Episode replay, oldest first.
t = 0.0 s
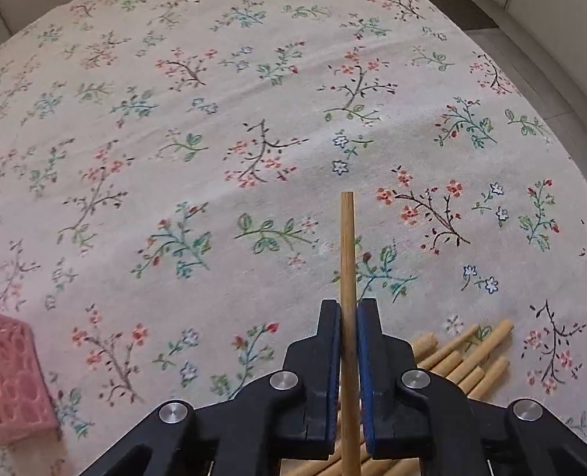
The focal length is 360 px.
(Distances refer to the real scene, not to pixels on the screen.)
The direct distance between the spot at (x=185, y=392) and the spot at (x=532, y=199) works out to 23.8cm.
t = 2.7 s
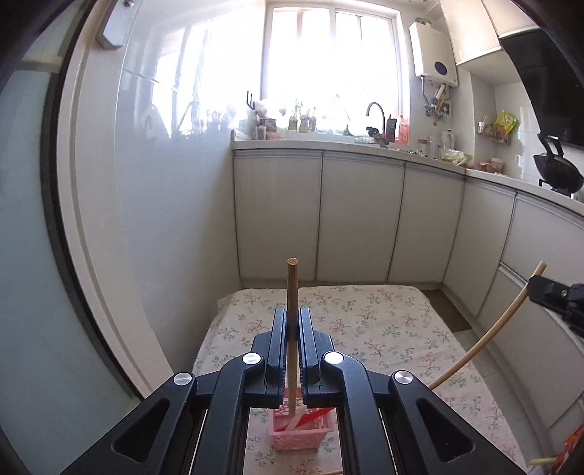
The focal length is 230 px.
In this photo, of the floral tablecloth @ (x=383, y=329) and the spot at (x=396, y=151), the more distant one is the spot at (x=396, y=151).
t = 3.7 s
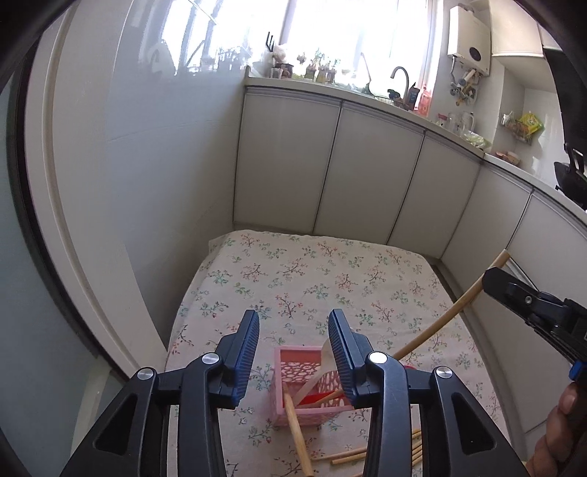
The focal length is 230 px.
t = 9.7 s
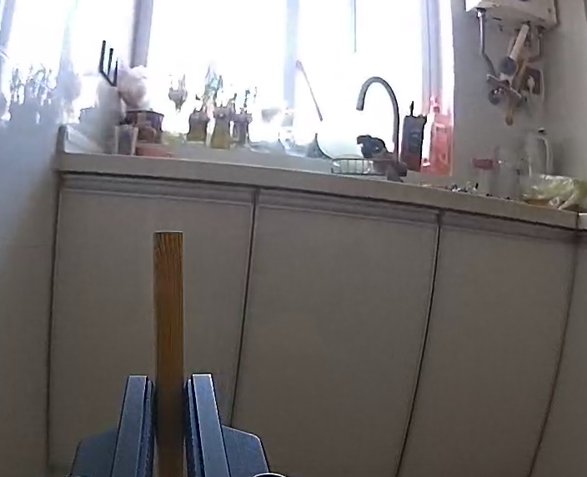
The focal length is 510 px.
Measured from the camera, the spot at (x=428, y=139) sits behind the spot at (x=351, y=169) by 22.4cm.
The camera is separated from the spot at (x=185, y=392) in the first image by 17.0cm.
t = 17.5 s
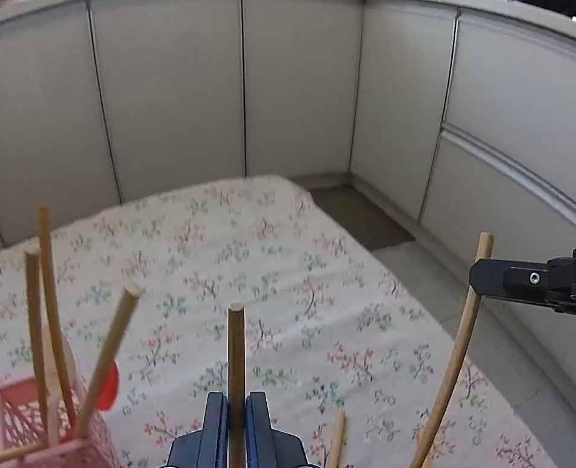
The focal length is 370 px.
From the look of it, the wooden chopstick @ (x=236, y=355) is 11.2cm from the camera.
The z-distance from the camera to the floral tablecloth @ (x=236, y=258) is 51.9cm.
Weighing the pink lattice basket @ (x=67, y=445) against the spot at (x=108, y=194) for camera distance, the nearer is the pink lattice basket @ (x=67, y=445).
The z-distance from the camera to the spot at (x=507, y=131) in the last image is 74.2cm.
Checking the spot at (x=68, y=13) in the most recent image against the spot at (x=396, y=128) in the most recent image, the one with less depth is the spot at (x=68, y=13) in the most recent image.
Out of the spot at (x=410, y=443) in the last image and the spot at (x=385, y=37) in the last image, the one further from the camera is the spot at (x=385, y=37) in the last image.
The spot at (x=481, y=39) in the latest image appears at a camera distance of 72.0cm.
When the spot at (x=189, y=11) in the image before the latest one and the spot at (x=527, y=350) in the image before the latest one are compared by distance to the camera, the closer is the spot at (x=527, y=350) in the image before the latest one.
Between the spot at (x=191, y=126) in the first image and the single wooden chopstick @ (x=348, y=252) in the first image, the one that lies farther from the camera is the spot at (x=191, y=126) in the first image.
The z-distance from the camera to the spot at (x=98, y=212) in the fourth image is 97.8cm.
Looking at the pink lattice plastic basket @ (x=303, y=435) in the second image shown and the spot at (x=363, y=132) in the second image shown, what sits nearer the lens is the pink lattice plastic basket @ (x=303, y=435) in the second image shown.
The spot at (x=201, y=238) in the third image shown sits 69.5cm from the camera.
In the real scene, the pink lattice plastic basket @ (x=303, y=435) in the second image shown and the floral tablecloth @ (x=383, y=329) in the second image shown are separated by 37.7cm, point to point.
